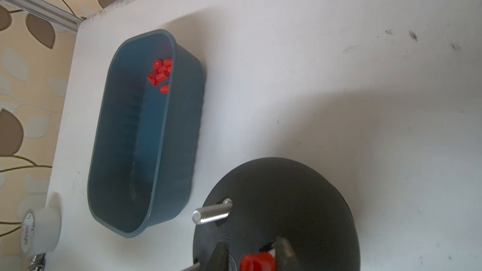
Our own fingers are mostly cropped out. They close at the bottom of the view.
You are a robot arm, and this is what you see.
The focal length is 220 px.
how far is the hand from the red sleeve at 254,270 at the finger tips
(in m)

0.007 m

